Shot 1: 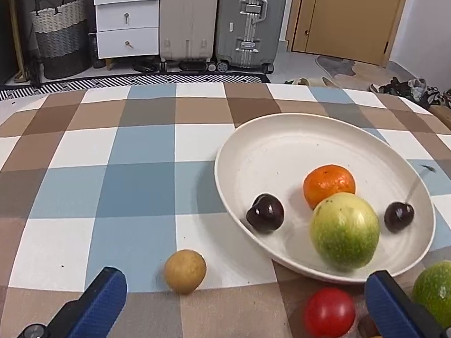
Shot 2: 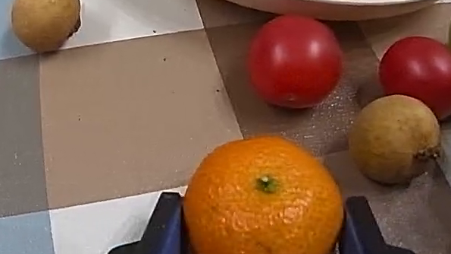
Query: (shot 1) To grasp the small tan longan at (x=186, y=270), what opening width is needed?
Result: 1.1 inches.
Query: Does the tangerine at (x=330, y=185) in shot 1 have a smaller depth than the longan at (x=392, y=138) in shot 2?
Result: No.
